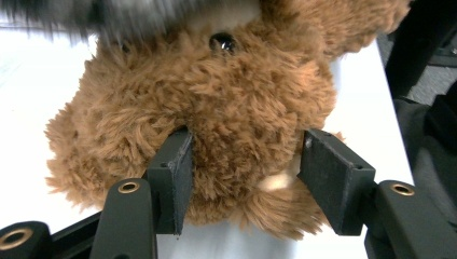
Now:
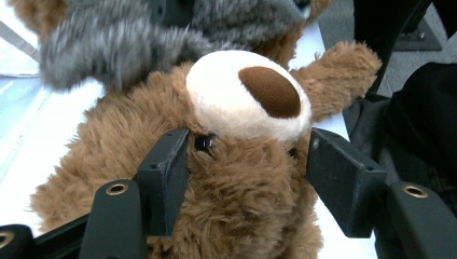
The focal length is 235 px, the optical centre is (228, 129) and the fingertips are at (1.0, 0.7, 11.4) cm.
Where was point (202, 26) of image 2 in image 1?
out of view
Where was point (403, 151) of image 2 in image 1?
[444, 152]
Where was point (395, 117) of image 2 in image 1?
[440, 118]
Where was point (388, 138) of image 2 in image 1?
[427, 139]
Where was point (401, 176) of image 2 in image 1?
[439, 176]
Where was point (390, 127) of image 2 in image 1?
[434, 128]
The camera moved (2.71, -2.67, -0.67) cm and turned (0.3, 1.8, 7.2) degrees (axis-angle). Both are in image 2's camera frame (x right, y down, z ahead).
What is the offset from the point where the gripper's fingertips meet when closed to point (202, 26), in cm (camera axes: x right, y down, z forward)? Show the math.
In image 1: out of view, so can't triangulate
Depth: about 12.1 cm
Right of the camera = (x - centre x) * depth / focal length = (202 - 228) * 12.1 / 235 = -1.3 cm
Down from the camera = (y - centre y) * depth / focal length = (26 - 129) * 12.1 / 235 = -5.3 cm
From the fingertips = (right, down, depth) - fingertips = (-1.3, -5.3, 12.1) - (1.0, 0.7, 11.4) = (-2.3, -6.0, 0.7) cm
Is that point where the fingertips would close? no
